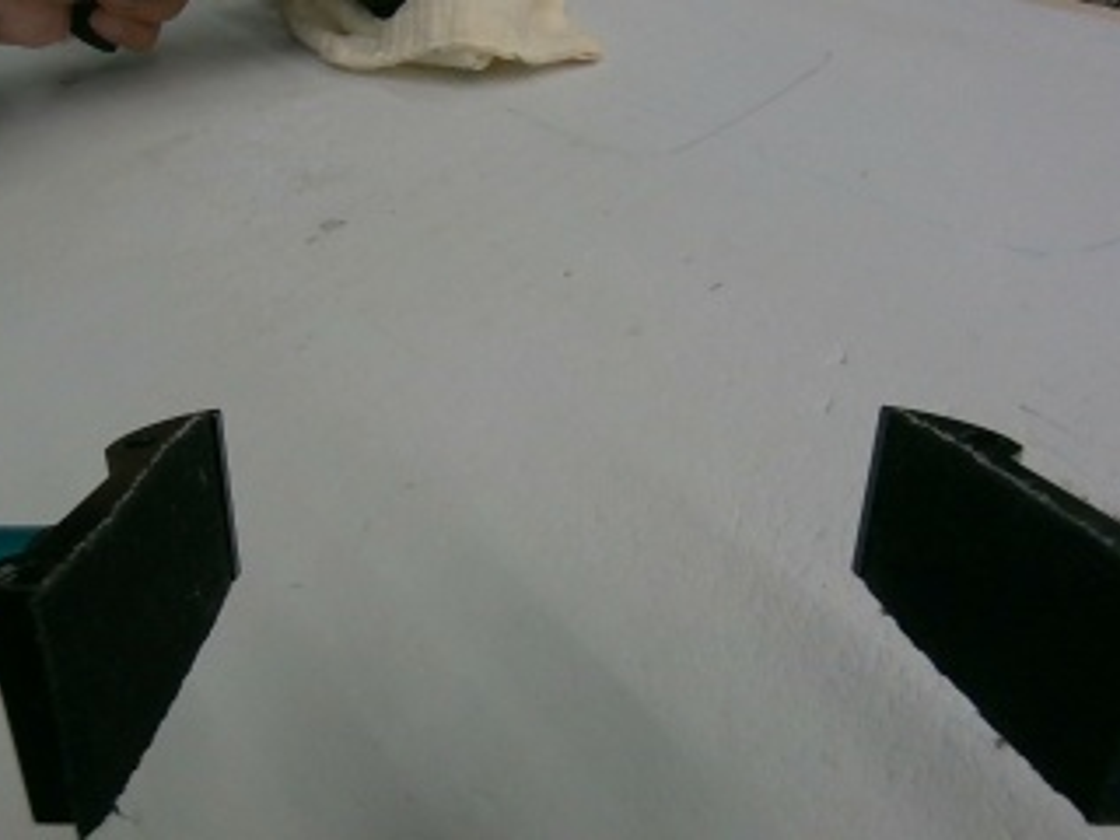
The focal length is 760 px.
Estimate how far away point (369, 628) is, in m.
0.157
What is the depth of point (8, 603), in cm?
6.0
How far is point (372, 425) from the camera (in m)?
0.195
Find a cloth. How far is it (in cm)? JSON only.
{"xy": [369, 43], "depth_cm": 33.6}
